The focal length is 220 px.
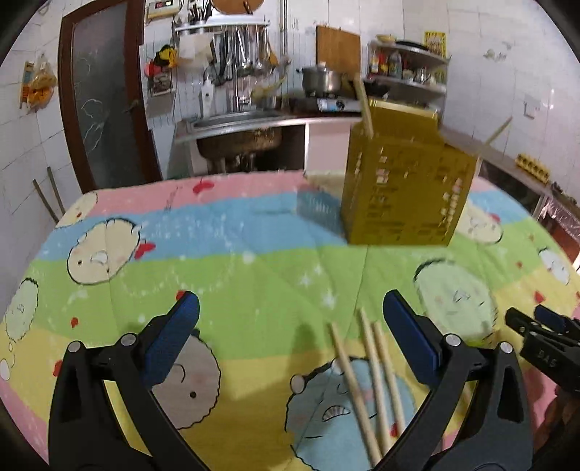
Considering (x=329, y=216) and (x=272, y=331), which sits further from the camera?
(x=329, y=216)

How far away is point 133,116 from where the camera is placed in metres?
1.018

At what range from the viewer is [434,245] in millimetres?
253

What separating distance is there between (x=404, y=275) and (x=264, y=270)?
148 mm

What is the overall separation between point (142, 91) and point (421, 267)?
61.67 inches

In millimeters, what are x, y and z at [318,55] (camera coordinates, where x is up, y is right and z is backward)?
(1291, 211, -1267)

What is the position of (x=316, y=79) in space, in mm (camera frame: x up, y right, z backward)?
(867, 152, -1072)

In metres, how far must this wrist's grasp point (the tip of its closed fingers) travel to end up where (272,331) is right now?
0.065

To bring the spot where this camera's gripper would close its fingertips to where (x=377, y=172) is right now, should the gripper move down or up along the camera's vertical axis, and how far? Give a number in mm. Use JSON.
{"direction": "up", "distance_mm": 93}

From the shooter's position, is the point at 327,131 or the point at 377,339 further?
the point at 327,131

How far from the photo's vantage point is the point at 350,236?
255 millimetres

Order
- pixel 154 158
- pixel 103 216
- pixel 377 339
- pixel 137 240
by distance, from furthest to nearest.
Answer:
pixel 154 158 → pixel 103 216 → pixel 137 240 → pixel 377 339

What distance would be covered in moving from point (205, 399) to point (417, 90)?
93.82 inches

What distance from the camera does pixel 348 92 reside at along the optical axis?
1362 mm

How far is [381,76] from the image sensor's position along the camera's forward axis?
1.461 metres

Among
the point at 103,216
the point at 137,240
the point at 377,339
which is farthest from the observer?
the point at 103,216

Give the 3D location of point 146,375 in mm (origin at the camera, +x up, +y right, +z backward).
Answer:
(-50, -49, -53)

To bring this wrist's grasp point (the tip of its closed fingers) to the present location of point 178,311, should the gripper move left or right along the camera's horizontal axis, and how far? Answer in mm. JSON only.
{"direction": "left", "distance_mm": 50}

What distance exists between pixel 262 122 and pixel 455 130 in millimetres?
1567

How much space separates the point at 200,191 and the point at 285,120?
0.736m

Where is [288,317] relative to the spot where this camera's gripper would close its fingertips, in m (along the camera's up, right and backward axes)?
(-0.039, -0.001, -0.052)

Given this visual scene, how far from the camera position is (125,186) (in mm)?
1236

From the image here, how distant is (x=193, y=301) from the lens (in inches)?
4.06

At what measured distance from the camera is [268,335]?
0.168 meters

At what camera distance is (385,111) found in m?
0.231

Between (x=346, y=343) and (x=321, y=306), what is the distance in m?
0.042

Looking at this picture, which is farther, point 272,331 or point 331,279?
point 331,279
